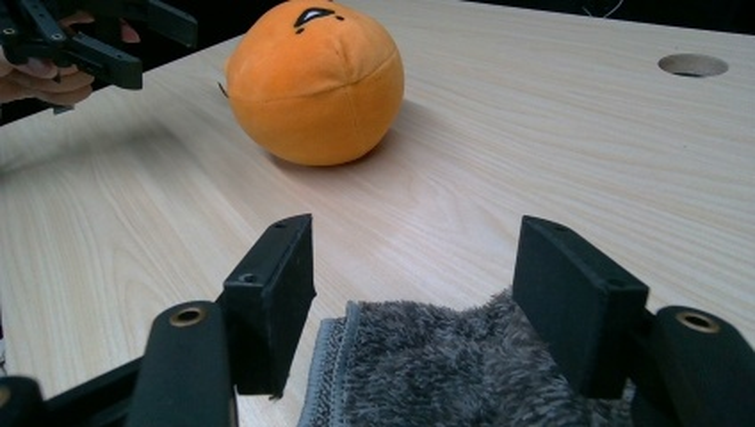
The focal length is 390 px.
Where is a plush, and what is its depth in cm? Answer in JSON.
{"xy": [312, 66], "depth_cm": 23.0}
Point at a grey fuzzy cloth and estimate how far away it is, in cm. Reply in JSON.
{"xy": [421, 365], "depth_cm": 13.8}
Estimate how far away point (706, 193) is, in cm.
22.3
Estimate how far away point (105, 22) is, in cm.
30.9
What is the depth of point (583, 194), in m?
0.236
